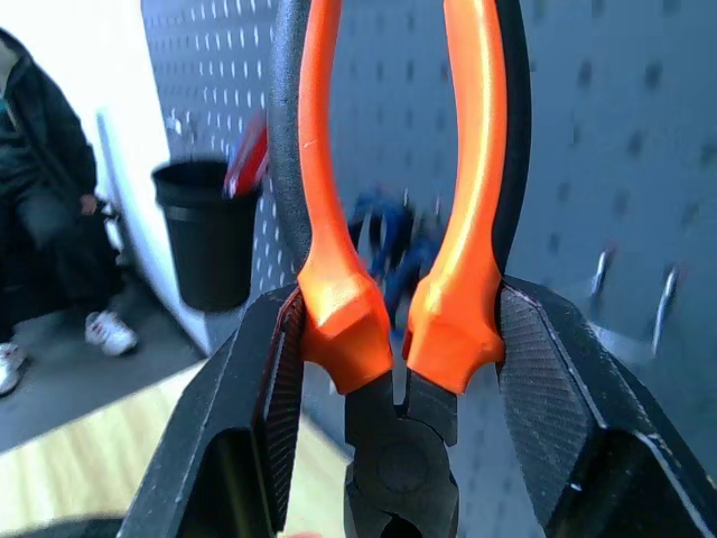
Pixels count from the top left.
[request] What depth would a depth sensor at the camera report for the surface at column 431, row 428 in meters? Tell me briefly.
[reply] Approximately 0.088 m.
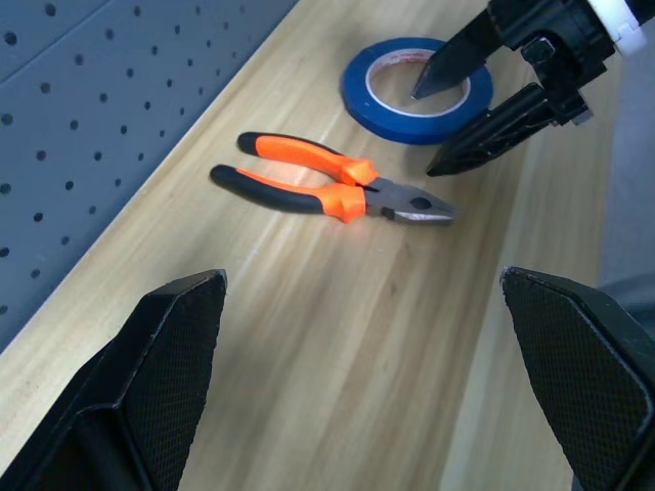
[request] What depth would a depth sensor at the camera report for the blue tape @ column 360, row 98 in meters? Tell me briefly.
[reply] Approximately 0.299 m.
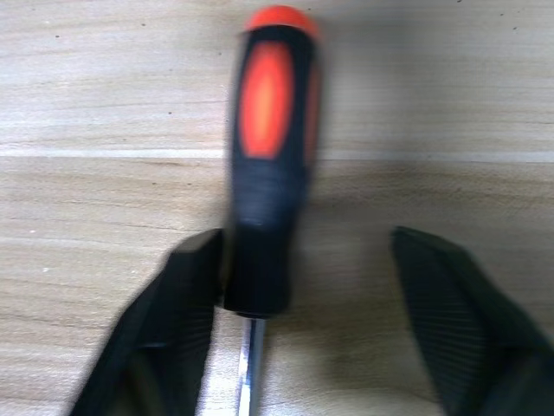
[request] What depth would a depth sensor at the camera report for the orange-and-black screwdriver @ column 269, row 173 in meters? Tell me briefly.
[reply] Approximately 0.094 m.
